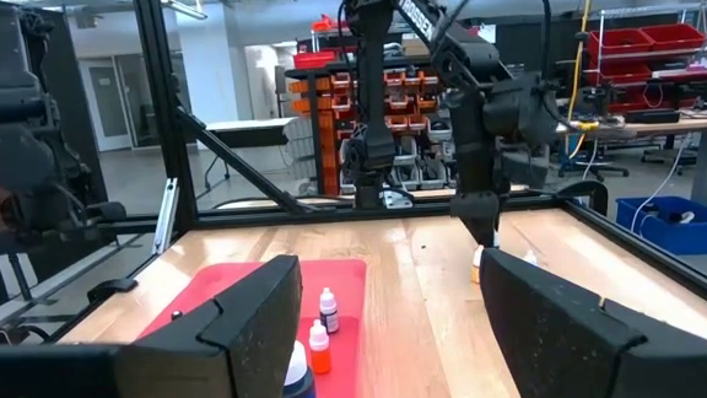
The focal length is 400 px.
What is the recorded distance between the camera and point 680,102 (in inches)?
108.42

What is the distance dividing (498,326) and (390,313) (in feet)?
1.204

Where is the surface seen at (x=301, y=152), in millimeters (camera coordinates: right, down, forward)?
(-428, -379, 3274)

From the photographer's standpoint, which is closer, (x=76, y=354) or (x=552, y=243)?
(x=76, y=354)

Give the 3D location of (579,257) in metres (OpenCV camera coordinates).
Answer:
(0.319, 0.082, 0.557)

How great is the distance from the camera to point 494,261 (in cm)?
9.7

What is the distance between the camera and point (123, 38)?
419.9 cm

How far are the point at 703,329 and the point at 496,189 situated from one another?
243mm

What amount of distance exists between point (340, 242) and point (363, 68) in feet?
0.967

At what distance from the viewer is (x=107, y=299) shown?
559mm

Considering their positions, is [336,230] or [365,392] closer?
[365,392]

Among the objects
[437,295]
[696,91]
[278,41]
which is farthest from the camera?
[278,41]

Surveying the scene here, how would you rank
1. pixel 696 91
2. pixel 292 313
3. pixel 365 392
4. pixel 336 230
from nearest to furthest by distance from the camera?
pixel 292 313 → pixel 365 392 → pixel 336 230 → pixel 696 91

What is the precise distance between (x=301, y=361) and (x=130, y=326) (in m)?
0.325

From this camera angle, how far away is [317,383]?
0.347 m

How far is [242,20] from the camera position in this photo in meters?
4.514

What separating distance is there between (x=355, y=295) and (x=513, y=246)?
0.277m

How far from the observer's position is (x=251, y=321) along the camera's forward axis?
6.6 centimetres

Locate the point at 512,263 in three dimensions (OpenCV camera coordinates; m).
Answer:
(0.037, 0.015, 0.092)

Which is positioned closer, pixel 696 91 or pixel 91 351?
pixel 91 351

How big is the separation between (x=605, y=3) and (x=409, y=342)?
4.865 m

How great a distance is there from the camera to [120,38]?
4194 millimetres

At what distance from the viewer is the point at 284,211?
850mm
